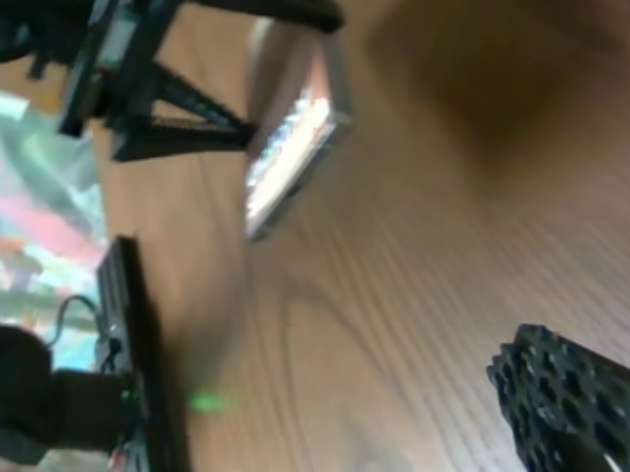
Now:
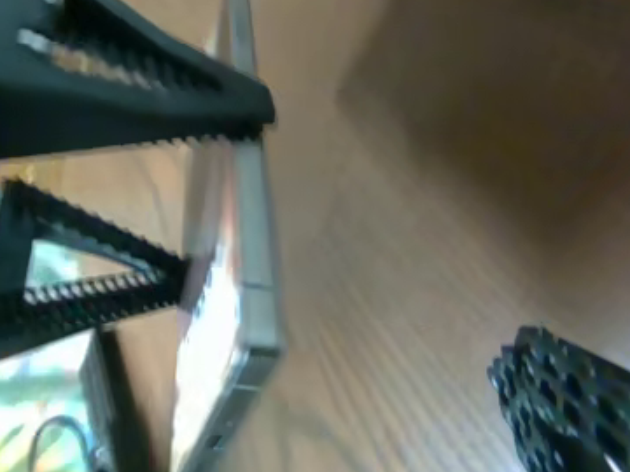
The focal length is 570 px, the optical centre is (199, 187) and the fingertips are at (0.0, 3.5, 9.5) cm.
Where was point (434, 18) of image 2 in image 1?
out of view
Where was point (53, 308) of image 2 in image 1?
[173, 130]
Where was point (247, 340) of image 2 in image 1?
[335, 118]
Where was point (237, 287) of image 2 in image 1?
[327, 99]
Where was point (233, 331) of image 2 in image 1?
[324, 117]
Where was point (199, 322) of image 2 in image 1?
[280, 138]
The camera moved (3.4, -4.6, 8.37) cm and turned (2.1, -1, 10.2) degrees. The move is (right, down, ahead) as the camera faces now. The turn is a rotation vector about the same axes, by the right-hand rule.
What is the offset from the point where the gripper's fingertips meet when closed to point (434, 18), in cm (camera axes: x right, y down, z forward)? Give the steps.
In image 1: out of view, so can't triangulate
Depth ≈ 22.1 cm
Right of the camera = (x - centre x) × depth / focal length = (434 - 199) × 22.1 / 570 = 9.1 cm
Down from the camera = (y - centre y) × depth / focal length = (18 - 187) × 22.1 / 570 = -6.6 cm
Offset = (right, down, depth) - fingertips = (9.1, -6.6, 22.1) - (0.0, 3.5, 9.5) = (9.1, -10.1, 12.6) cm
Is that point where the fingertips would close? no
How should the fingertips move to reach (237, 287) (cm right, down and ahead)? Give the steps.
In image 1: (327, 99)
Lens distortion: small
Without the rotation = (327, 99) rotated by (-2.1, 1, -10.2) degrees = (321, 98)
Shift in y = 98 - 287 = -189 px
Pixels from centre = 98 - 187 = -89 px
Depth = (focal length × move down - pixels from centre × move ahead) / shift = (570 × (-4.6) - (-89) × 8.37) / (-189) = (-2622 - (-744.93)) / (-189) = -1877.07 / (-189) = 9.9 cm
Right of the camera = (x - centre x) × depth / focal length = (237 - 199) × 9.9 / 570 = 0.7 cm
Down from the camera = (y - centre y) × depth / focal length = (287 - 187) × 9.9 / 570 = 1.7 cm
Offset = (right, down, depth) - fingertips = (0.7, 1.7, 9.9) - (0.0, 3.5, 9.5) = (0.7, -1.8, 0.4) cm
Is that point where the fingertips would close? maybe
